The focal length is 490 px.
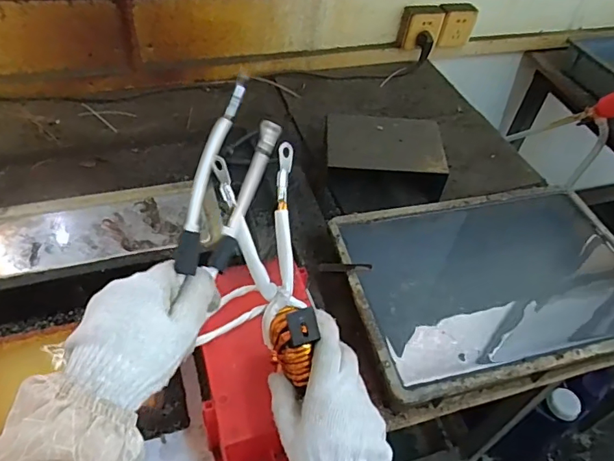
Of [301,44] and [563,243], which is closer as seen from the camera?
[563,243]

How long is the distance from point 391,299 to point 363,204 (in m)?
0.251

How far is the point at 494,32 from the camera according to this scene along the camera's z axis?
125.1cm

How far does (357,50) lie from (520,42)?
454 mm

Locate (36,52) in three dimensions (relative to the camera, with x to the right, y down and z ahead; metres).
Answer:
(-0.532, -0.350, 0.970)

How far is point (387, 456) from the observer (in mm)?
403

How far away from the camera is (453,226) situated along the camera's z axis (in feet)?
2.487

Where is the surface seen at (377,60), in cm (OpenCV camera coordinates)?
(16.8, -40.5, 117.4)

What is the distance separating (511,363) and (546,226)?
296mm

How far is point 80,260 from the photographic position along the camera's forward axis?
62.9cm

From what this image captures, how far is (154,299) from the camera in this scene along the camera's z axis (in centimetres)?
33.2

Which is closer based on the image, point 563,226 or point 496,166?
point 563,226

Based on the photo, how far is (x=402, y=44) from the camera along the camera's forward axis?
1164mm

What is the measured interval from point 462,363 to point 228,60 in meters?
0.817

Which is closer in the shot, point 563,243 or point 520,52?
point 563,243

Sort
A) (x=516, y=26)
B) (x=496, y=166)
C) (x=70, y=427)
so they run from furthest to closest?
(x=516, y=26) → (x=496, y=166) → (x=70, y=427)

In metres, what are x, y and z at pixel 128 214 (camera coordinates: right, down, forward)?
(-0.248, -0.022, 0.683)

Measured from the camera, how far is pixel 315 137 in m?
0.990

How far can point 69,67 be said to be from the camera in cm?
100.7

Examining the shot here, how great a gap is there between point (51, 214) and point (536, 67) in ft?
4.033

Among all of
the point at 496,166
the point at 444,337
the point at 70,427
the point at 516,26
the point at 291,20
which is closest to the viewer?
the point at 70,427

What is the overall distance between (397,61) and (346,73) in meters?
0.136

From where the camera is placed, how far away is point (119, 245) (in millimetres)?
651
